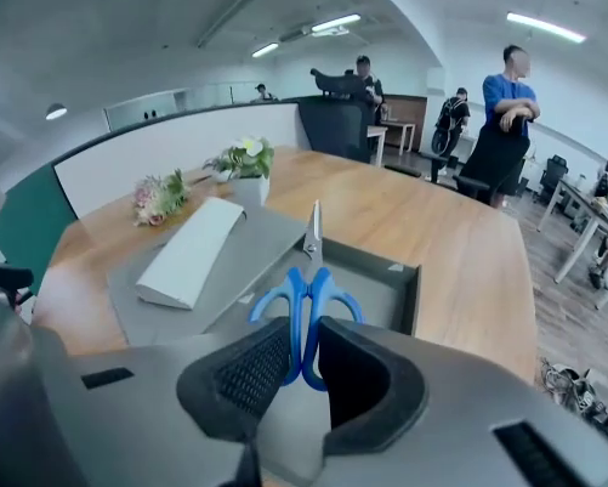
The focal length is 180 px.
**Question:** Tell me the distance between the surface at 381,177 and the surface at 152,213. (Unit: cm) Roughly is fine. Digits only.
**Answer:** 60

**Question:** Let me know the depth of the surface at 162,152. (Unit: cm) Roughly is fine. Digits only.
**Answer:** 52

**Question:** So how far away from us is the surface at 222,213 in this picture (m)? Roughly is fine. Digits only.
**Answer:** 0.23

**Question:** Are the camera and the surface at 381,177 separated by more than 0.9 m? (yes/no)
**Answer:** No

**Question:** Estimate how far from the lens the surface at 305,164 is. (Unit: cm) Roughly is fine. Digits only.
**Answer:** 60

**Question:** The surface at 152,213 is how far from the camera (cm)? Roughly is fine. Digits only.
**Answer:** 32

